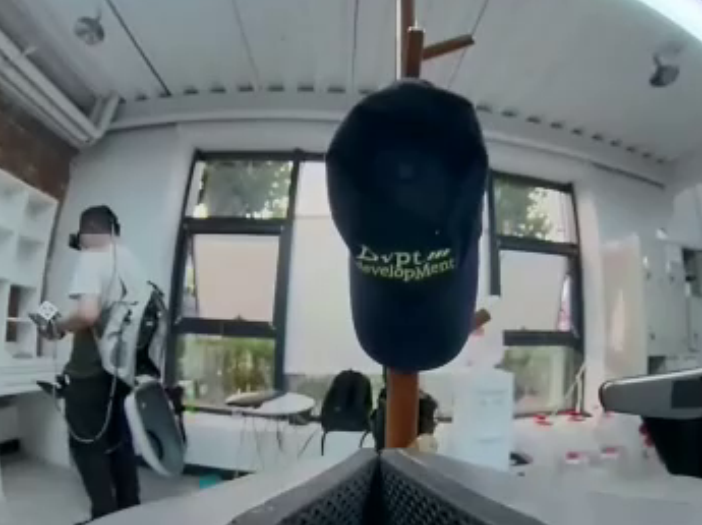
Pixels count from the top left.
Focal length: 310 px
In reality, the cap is 123 mm wide.
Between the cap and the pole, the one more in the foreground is the cap.
